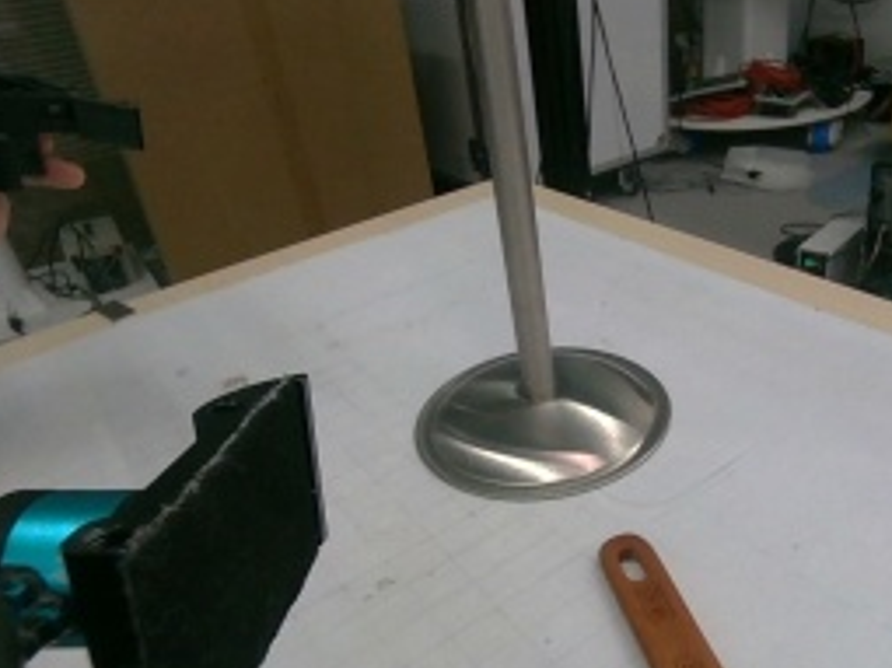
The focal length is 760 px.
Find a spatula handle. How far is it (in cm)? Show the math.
Location: (676, 648)
Endpoints: (639, 638), (692, 612)
Apparent size = √((692 − 639)² + (638 − 612)²) = 59 px
Actual size ≈ 2.4 cm
Depth = focal length × actual size / apparent size = 760 × 2.4 / 59 = 30.9 cm
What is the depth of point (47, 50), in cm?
228.3
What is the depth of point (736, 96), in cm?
295.0
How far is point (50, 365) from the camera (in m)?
0.576
